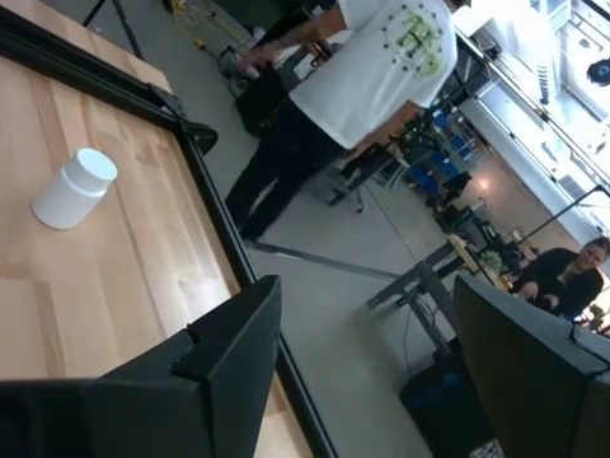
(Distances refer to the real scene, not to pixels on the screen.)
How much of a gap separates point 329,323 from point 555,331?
2.547 meters

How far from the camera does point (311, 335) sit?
233.5cm

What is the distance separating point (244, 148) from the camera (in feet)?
10.561

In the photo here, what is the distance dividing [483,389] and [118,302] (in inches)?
14.35

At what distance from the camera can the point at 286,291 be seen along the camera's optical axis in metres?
2.422

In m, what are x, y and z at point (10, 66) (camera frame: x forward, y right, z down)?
(0.476, -0.323, -0.179)

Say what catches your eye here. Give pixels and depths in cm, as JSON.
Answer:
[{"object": "lone bottle", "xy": [74, 187], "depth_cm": 36.3}]

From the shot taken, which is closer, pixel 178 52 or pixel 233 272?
pixel 233 272

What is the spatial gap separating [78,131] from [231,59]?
3964mm

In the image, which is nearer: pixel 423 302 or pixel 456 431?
pixel 456 431

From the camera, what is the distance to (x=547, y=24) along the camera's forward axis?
398.4 cm

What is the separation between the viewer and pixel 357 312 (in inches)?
115.68

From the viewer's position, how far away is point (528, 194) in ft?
13.622

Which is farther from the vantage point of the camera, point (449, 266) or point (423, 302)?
point (423, 302)

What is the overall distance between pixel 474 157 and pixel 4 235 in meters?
4.721

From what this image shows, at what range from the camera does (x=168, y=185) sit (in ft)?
1.845

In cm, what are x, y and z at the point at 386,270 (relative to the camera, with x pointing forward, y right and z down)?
(384.9, 77.7, 38.7)

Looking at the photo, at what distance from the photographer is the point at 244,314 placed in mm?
82
